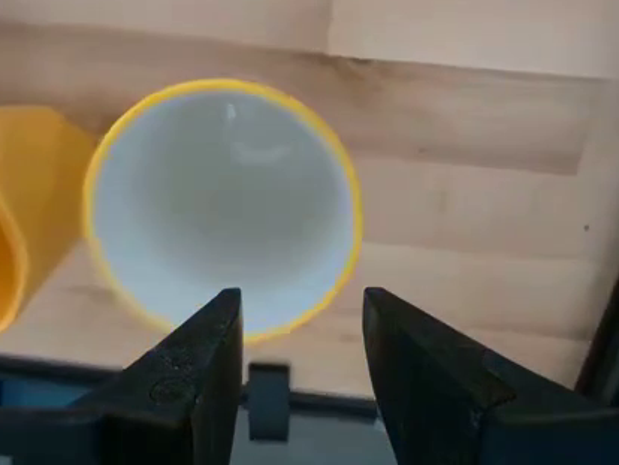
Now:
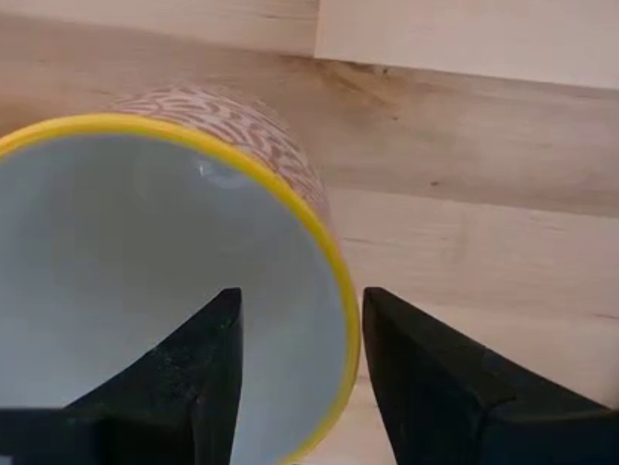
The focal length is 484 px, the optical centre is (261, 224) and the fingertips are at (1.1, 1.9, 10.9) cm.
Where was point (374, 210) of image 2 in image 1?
[377, 171]
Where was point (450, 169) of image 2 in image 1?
[433, 139]
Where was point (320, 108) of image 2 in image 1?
[334, 94]
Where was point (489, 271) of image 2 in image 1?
[466, 219]
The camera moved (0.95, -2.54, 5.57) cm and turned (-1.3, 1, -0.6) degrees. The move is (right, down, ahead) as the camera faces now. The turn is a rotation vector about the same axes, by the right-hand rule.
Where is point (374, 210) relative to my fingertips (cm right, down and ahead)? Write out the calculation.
Match in image 1: (377, 171)
Lens distortion: small
With the camera's turn undone = (377, 171) rotated by (1.3, -1, 0.6) degrees = (369, 161)
Disparity in y = 161 − 210 = -49 px
Pixels from centre = 161 − 224 = -63 px
Depth = (focal length × move down − pixels from centre × move ahead) / disparity = (484 × (-2.54) − (-63) × 5.57) / (-49) = (-1229.36 − (-350.91)) / (-49) = -878.45 / (-49) = 17.9 cm
Right of the camera = (x − centre x) × depth / focal length = (374 − 261) × 17.9 / 484 = 4.2 cm
Down from the camera = (y − centre y) × depth / focal length = (210 − 224) × 17.9 / 484 = -0.5 cm
From the fingertips = (right, down, depth) − fingertips = (4.2, -0.5, 17.9) − (1.1, 1.9, 10.9) = (3.1, -2.4, 7.0) cm
Between the fingers? no
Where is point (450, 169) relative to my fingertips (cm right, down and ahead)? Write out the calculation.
Match in image 1: (433, 139)
Lens distortion: small
With the camera's turn undone = (433, 139) rotated by (1.3, -1, 0.6) degrees = (425, 130)
Disparity in y = 130 − 169 = -39 px
Pixels from centre = 130 − 224 = -94 px
Depth = (focal length × move down − pixels from centre × move ahead) / disparity = (484 × (-2.54) − (-94) × 5.57) / (-39) = (-1229.36 − (-523.58)) / (-39) = -705.78 / (-39) = 18.1 cm
Right of the camera = (x − centre x) × depth / focal length = (450 − 261) × 18.1 / 484 = 7.1 cm
Down from the camera = (y − centre y) × depth / focal length = (169 − 224) × 18.1 / 484 = -2.1 cm
From the fingertips = (right, down, depth) − fingertips = (7.1, -2.1, 18.1) − (1.1, 1.9, 10.9) = (6.0, -4.0, 7.2) cm
Between the fingers? no
